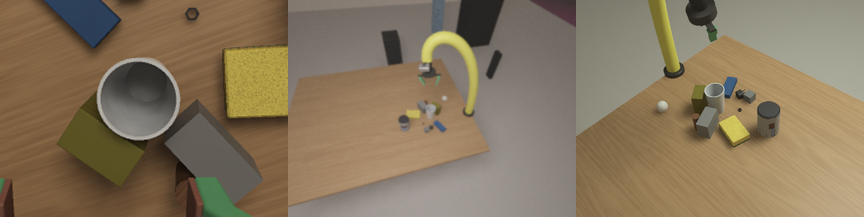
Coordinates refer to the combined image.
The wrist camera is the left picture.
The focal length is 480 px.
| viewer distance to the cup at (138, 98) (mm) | 511 |
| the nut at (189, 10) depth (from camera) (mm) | 486 |
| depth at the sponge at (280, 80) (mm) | 470 |
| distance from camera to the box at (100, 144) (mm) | 435 |
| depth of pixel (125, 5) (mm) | 496 |
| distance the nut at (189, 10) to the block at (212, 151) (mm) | 143 |
